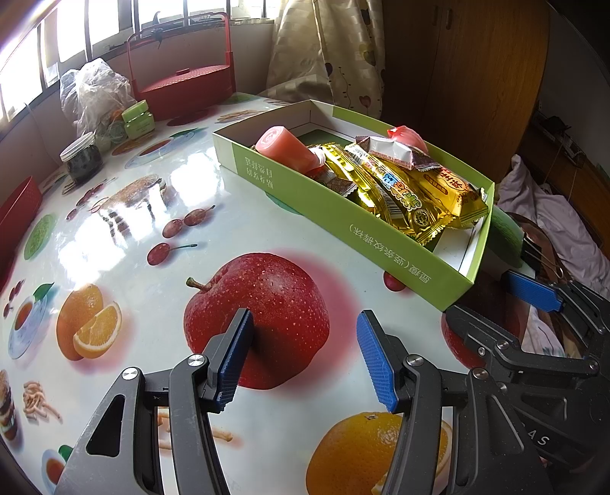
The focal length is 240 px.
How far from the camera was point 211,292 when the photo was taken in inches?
5.36

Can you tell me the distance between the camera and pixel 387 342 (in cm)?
8.7

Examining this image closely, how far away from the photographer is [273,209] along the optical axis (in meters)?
0.179

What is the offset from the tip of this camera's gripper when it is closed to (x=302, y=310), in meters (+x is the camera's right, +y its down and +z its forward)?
(0.000, -0.004, 0.001)

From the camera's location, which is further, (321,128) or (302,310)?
(321,128)

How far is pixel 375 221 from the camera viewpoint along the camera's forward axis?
0.127 metres

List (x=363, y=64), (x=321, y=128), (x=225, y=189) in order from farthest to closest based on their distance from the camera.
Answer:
(x=363, y=64) > (x=321, y=128) > (x=225, y=189)

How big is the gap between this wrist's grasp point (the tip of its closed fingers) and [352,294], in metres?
0.033

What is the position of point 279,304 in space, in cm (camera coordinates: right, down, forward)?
(-1.4, 2.8, 13.3)

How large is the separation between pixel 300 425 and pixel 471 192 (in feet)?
0.626

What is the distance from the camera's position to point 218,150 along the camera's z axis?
20.3 centimetres

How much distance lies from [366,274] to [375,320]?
4.6cm

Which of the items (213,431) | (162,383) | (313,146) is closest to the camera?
(162,383)

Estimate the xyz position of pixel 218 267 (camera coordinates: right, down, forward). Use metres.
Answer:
(-0.056, 0.007, 0.147)

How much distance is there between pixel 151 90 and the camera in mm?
293

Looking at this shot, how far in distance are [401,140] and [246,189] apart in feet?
0.511

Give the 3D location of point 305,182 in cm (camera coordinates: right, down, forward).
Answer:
(0.2, -4.8, 14.9)

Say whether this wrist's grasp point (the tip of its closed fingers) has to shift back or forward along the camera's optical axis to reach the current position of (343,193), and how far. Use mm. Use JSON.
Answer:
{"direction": "forward", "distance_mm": 33}

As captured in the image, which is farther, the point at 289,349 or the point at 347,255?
the point at 347,255

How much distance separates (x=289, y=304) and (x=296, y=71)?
2.558ft

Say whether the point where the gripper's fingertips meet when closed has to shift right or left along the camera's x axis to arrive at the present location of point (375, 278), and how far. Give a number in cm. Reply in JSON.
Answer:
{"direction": "right", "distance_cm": 4.7}

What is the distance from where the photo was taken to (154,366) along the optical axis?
0.344 feet

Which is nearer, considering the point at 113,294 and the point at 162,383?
the point at 162,383

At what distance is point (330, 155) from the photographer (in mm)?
191

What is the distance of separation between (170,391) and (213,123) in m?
0.360

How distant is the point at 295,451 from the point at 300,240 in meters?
0.130

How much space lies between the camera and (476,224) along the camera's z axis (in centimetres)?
16.8
